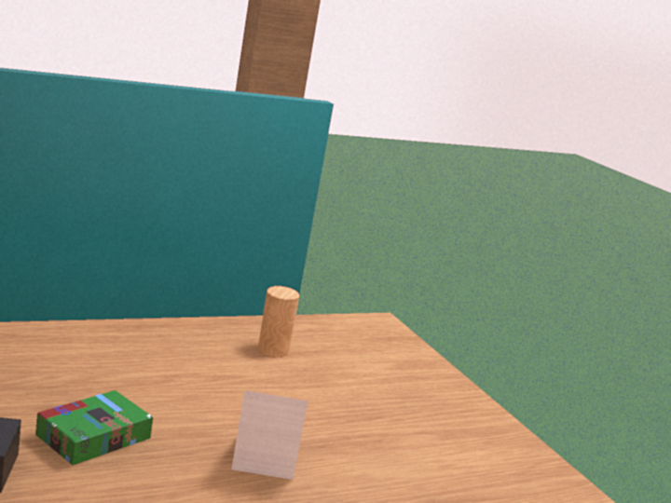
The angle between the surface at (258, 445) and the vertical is 0 degrees.
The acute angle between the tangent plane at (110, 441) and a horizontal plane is 90 degrees.
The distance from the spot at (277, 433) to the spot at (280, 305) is 21 centimetres.
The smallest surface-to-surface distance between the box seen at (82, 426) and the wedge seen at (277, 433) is 7 centimetres.
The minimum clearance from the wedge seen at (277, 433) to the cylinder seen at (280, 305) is 15 centimetres.
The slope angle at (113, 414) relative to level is 0 degrees.
